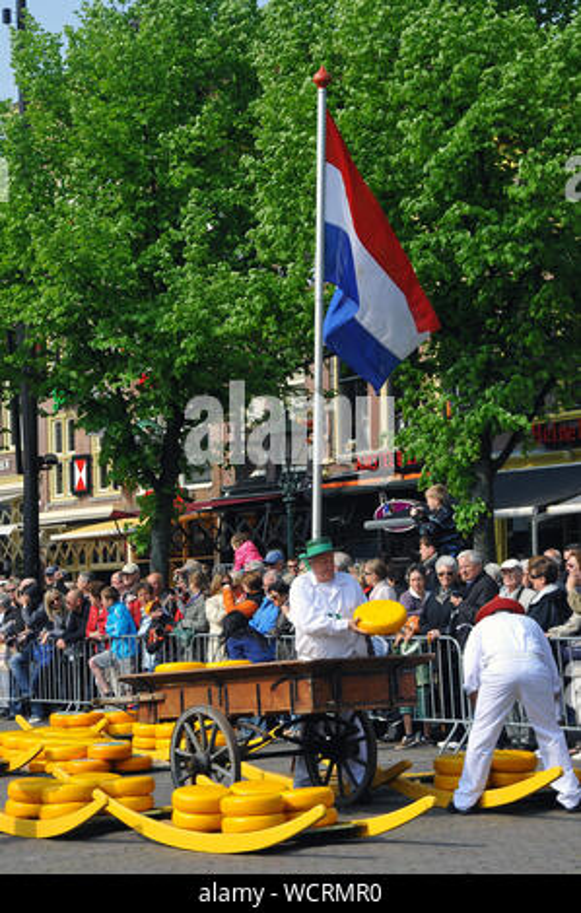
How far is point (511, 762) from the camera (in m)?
10.383
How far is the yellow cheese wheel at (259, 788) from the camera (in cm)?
921.9
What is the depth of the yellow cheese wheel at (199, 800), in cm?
923.4
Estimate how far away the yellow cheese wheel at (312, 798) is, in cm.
921.1
